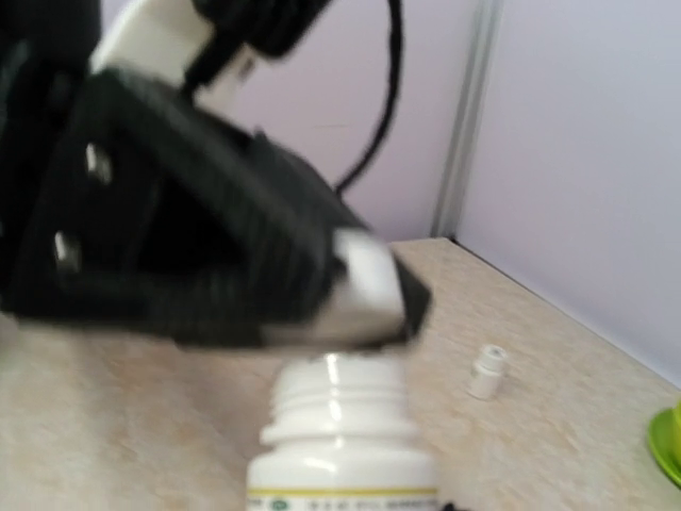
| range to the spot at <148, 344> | 0.527 metres |
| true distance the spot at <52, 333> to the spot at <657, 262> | 0.712 metres |
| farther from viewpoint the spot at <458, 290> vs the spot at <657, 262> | the spot at <458, 290> |
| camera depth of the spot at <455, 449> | 0.451 metres |
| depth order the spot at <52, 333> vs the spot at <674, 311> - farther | the spot at <674, 311> |
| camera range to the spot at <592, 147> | 0.700 metres |
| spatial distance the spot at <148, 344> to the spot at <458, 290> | 0.422 metres |
